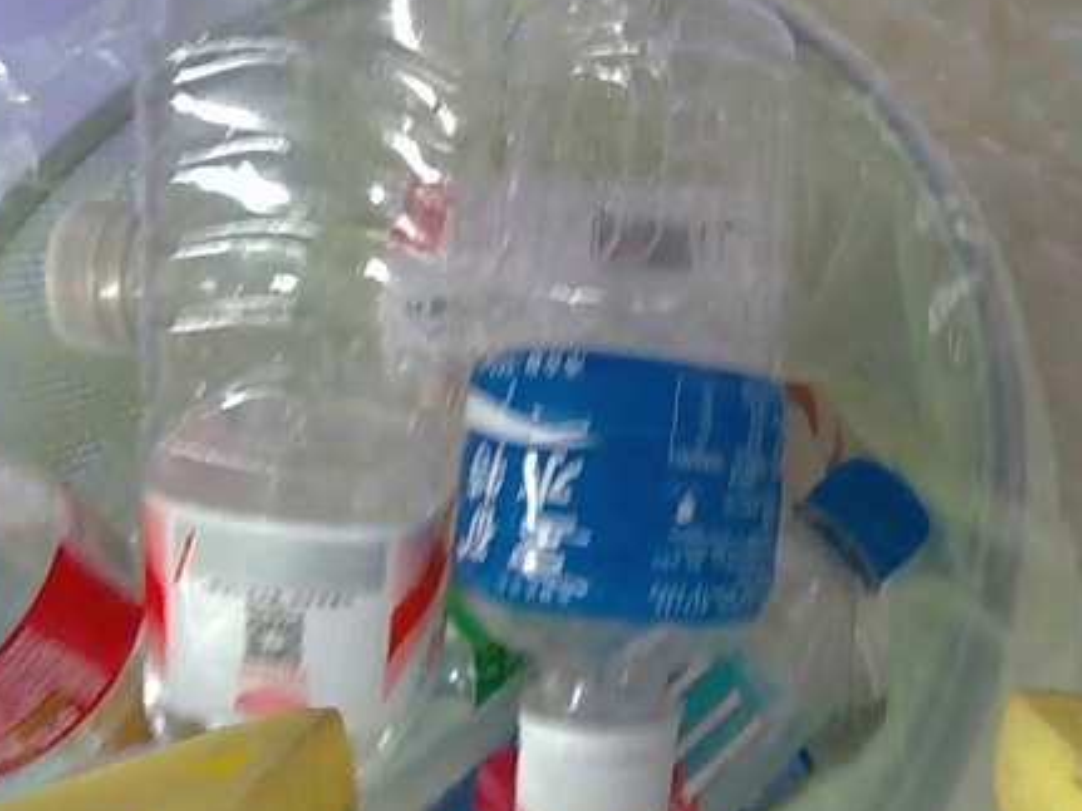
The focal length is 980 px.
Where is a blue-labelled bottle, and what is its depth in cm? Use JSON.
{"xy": [623, 488], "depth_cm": 16.8}
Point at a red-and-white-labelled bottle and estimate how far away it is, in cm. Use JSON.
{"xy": [277, 513], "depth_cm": 18.5}
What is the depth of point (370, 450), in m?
0.192
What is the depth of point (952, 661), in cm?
15.5
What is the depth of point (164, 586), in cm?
19.1
